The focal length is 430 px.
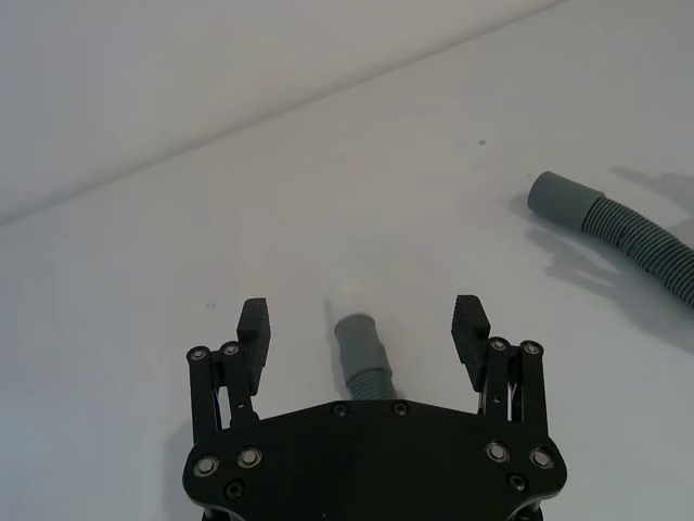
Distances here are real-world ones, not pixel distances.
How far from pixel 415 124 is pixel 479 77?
0.287ft

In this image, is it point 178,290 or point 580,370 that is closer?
point 580,370

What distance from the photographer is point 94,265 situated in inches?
14.11

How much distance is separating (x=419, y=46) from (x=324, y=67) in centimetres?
10.2

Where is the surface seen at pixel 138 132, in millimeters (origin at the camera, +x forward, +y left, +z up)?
(403, 198, 123)

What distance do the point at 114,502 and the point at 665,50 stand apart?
554 millimetres

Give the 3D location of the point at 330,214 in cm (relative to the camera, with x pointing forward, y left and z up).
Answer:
(32.8, 1.2, 3.6)

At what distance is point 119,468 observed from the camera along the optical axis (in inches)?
10.29

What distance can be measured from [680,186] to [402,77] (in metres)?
0.253

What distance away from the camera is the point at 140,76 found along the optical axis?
1.206 feet

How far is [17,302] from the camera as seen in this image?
0.353 metres

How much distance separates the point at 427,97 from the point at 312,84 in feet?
0.383

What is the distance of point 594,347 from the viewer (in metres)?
0.238

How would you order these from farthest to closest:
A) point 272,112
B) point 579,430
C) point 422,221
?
point 272,112, point 422,221, point 579,430

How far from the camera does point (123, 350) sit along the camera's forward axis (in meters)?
0.309

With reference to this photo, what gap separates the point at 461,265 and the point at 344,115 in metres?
0.200

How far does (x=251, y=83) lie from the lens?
0.407 m

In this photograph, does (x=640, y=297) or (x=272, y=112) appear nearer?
(x=640, y=297)

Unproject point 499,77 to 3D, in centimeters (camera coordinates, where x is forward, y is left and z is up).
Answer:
(39.5, -14.3, 17.1)

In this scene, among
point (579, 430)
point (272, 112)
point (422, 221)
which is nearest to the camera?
point (579, 430)

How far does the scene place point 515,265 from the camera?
0.908 ft

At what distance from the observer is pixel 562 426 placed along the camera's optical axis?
21.8 centimetres

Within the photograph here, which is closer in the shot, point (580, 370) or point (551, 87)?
point (580, 370)
